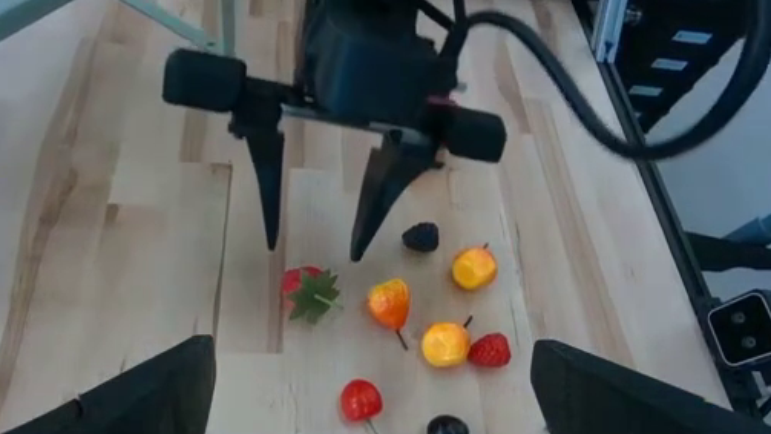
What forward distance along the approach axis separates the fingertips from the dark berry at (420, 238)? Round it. Around 25 cm.
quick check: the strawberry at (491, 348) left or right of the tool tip Right.
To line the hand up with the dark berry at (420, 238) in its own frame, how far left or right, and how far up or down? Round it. 5 cm to the right and 5 cm down.
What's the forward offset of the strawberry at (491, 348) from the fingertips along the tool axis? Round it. Around 19 cm.
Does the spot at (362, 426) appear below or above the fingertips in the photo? Below.
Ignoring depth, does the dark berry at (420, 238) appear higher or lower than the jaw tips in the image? Higher.
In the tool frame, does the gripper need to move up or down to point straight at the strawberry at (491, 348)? Down.
